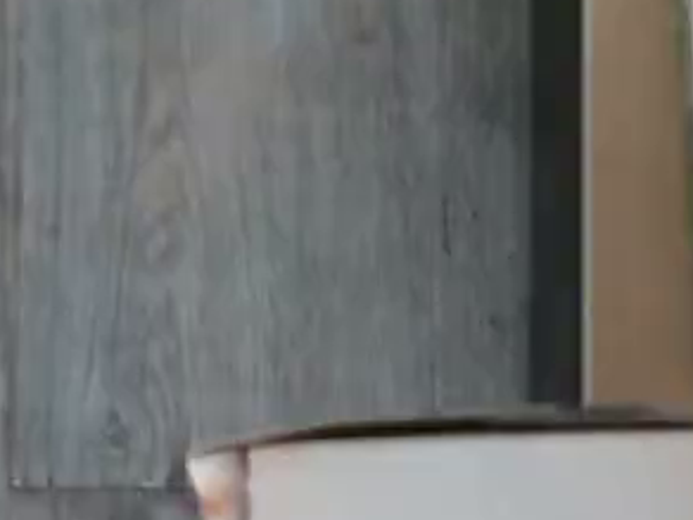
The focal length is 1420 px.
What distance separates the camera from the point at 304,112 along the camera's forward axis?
0.465 meters

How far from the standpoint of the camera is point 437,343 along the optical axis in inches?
17.81

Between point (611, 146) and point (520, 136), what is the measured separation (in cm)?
8.4

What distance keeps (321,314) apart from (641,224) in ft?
0.367

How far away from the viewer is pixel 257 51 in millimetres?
468

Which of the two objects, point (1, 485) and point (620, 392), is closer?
point (620, 392)

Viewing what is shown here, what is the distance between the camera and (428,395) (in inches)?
17.66

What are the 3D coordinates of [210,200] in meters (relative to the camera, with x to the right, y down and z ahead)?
(-0.044, -0.019, 0.456)

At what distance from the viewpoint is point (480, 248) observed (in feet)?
1.509

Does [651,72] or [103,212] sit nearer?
[651,72]

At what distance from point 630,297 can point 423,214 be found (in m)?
0.098

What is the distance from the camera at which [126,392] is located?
17.33 inches

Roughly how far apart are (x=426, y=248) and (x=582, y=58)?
0.296 feet

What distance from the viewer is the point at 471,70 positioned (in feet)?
1.549

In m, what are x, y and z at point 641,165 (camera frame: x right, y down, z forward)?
(0.077, -0.024, 0.386)

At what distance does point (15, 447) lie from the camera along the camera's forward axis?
43.4 centimetres

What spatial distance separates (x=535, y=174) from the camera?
454 millimetres

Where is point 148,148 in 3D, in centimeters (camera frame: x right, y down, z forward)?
(-6.4, -3.6, 45.8)

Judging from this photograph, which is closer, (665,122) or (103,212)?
(665,122)

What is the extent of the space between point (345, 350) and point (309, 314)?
0.63 inches

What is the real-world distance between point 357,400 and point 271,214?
0.065 m
